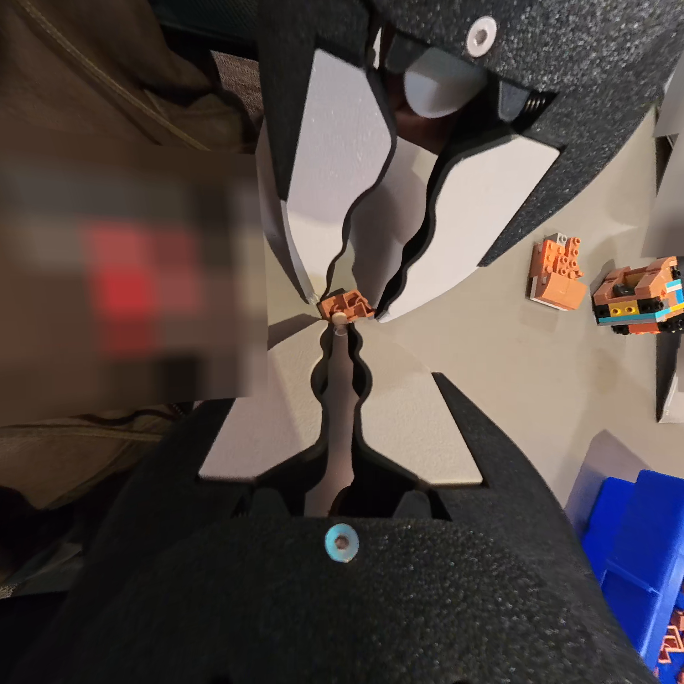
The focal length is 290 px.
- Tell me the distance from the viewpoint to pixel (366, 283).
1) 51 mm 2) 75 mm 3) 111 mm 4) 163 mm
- 4)
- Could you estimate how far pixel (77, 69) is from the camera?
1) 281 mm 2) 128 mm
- 2)
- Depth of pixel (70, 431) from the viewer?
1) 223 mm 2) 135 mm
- 2)
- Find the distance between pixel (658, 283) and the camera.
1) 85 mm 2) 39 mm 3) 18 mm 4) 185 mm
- 4)
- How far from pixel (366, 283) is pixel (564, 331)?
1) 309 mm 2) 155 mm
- 2)
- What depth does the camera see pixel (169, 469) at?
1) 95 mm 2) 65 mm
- 2)
